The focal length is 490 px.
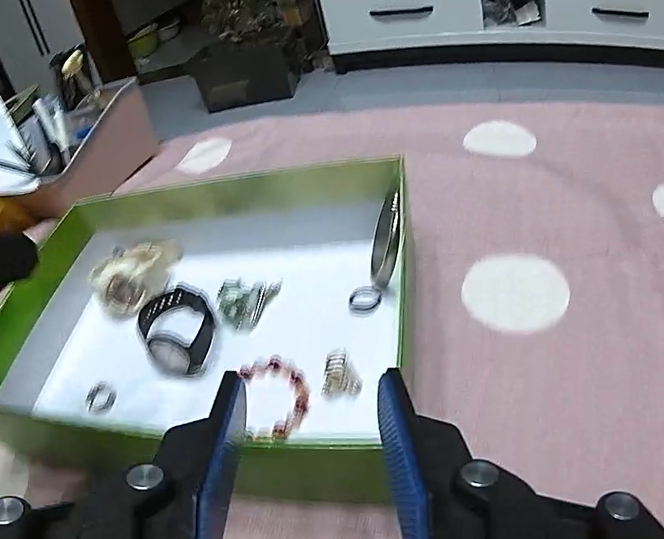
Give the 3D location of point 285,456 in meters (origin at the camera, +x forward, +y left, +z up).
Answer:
(0.184, 0.018, -0.075)

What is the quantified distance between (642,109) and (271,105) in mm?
1491

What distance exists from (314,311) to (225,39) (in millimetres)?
1843

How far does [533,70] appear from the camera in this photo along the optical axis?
157.3 centimetres

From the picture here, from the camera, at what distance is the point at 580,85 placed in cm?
144.2

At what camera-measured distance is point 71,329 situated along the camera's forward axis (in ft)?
1.164

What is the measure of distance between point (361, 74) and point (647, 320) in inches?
68.16

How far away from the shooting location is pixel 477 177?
1.327 ft

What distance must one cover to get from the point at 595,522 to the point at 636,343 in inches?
9.02

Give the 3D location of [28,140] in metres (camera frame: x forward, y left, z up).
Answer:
(0.478, 0.358, 0.152)

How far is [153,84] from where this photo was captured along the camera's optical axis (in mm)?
2367

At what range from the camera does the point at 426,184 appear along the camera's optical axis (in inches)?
16.21

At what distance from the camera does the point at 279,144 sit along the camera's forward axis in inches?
20.34

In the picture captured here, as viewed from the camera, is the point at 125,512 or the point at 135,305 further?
the point at 135,305

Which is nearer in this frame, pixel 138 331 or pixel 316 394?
pixel 316 394

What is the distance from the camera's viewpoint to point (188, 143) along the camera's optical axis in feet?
1.871

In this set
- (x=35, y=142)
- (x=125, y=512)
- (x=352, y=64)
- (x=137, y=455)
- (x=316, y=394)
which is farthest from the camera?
(x=352, y=64)

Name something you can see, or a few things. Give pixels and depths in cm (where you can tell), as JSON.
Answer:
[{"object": "green box", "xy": [23, 371], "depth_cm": 29.8}, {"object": "black watch", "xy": [176, 337]}, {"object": "silver bangle", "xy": [384, 242]}, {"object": "red bead bracelet", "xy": [278, 390]}, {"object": "ring", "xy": [363, 300]}]
